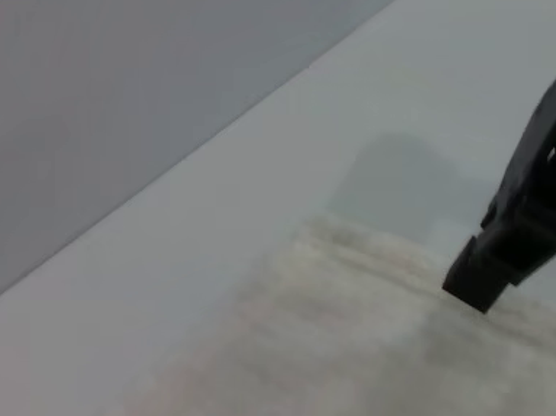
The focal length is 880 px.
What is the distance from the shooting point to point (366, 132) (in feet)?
1.601

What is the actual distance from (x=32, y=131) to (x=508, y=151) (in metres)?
0.234

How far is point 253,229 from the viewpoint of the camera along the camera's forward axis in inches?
17.29

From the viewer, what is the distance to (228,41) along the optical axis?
477mm

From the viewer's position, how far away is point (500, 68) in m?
0.515

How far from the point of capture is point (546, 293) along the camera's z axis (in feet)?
1.224

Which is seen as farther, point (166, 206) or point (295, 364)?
point (166, 206)

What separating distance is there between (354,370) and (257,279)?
2.95 inches

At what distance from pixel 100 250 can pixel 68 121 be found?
7.0 centimetres

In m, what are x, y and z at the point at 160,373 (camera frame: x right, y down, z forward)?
(-0.050, 0.071, 0.376)

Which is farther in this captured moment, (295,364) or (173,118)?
(173,118)

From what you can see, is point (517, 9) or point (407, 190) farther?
point (517, 9)

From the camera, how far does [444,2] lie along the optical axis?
58.8 centimetres

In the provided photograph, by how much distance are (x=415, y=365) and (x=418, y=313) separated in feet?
0.096

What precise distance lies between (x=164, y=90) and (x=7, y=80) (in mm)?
93

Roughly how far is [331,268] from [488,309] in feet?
0.252

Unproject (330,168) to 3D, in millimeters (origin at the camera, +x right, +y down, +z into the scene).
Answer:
(28, -21, 468)

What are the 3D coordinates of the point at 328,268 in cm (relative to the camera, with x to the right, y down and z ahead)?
(2.4, 2.8, 40.7)

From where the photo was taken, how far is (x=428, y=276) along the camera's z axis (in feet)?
1.284

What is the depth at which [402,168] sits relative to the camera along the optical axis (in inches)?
18.00

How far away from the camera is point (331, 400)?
1.142 feet
